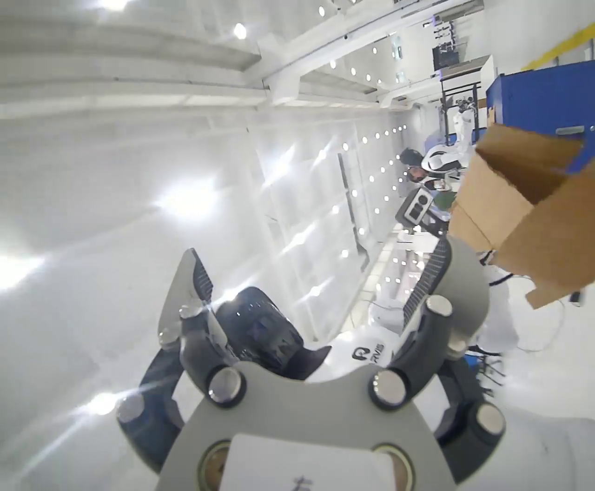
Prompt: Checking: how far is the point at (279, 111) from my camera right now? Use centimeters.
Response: 498.9cm

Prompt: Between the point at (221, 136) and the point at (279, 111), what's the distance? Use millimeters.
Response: 1667mm

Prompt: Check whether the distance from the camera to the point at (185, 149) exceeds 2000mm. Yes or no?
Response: yes

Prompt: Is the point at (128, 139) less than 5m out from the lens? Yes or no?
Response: yes

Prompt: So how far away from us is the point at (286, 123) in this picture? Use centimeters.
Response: 507.4cm

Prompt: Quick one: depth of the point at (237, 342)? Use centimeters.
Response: 47.4cm

